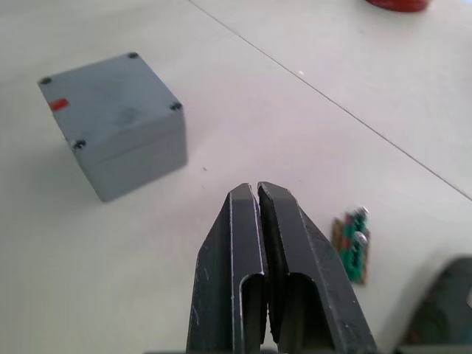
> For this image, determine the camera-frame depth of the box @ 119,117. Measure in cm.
Around 17.9 centimetres.
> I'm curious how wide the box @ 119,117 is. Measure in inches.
Around 2.8 inches.
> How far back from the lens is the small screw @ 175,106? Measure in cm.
Around 18.9 centimetres.
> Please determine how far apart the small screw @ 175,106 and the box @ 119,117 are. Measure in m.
Around 0.036 metres.
